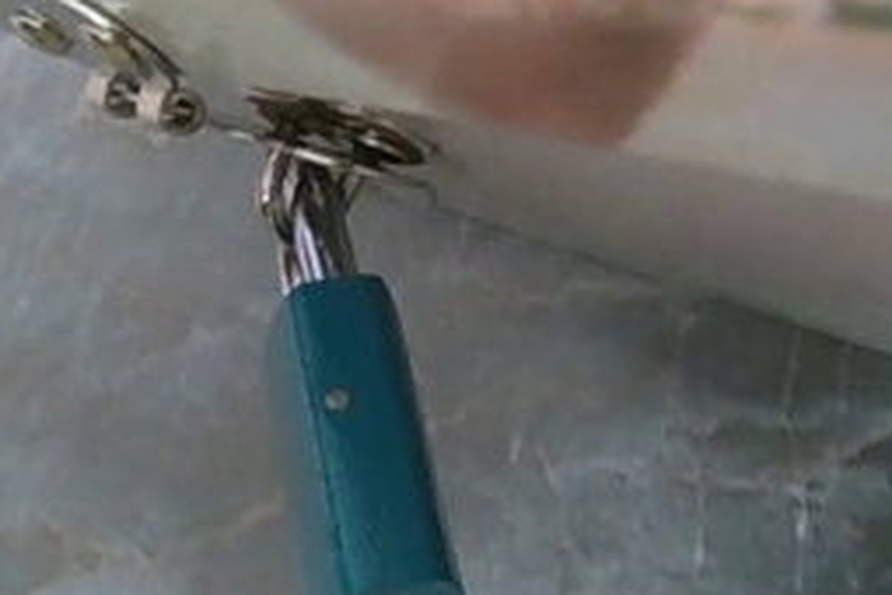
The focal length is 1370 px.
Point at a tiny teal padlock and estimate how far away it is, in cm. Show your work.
Location: (379, 565)
Edge pixels: (279, 442), (421, 418)
Apparent size = sqrt((421 - 279)^2 + (442 - 418)^2) = 144 px
Physical size: about 1.0 cm
Distance from the camera = focal length * physical size / apparent size = 1370 * 1.0 / 144 = 9.5 cm
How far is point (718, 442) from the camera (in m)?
0.14
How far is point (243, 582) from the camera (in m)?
0.20
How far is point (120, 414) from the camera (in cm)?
24.4
